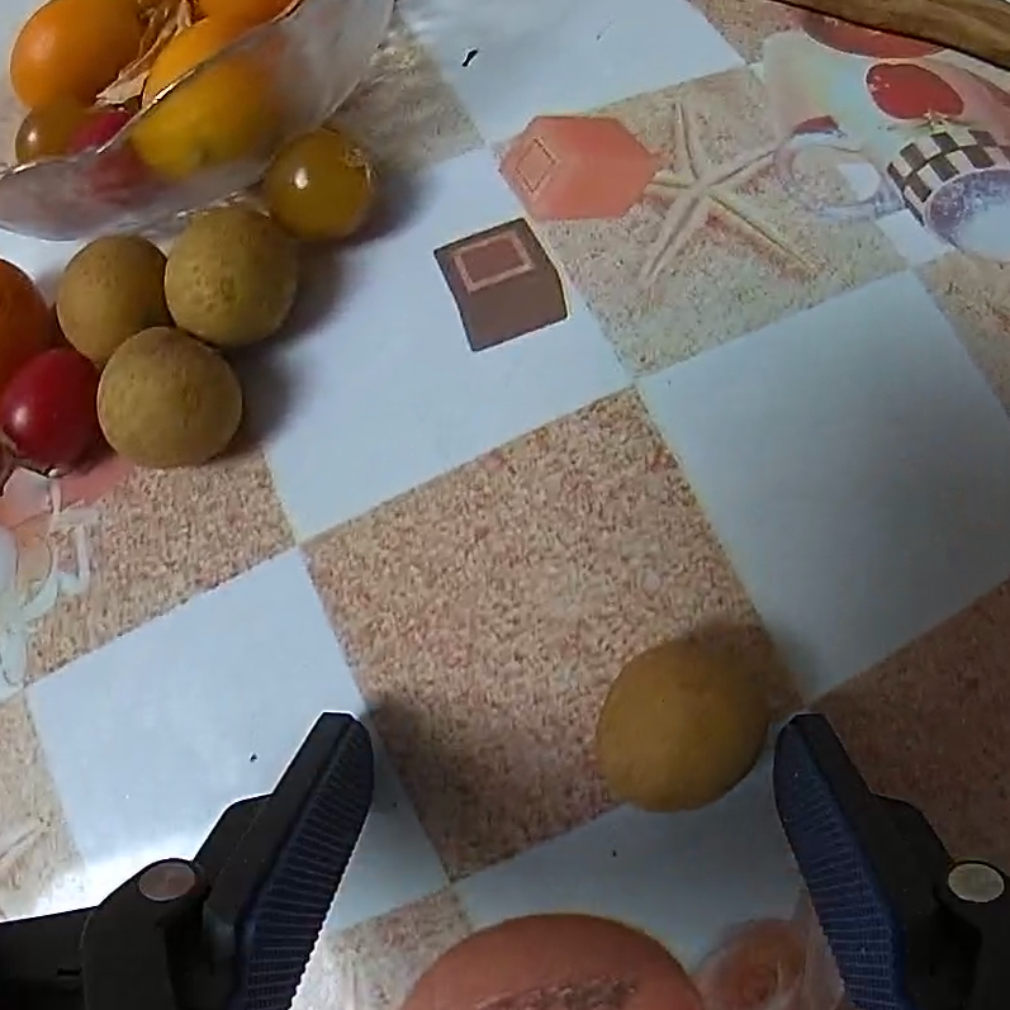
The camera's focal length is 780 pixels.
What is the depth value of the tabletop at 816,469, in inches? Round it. 5 in.
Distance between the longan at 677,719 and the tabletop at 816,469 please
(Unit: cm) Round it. 6 cm.
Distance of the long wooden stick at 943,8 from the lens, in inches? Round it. 6 in.
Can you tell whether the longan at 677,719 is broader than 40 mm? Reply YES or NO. NO.
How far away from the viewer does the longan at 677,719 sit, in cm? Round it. 11 cm.
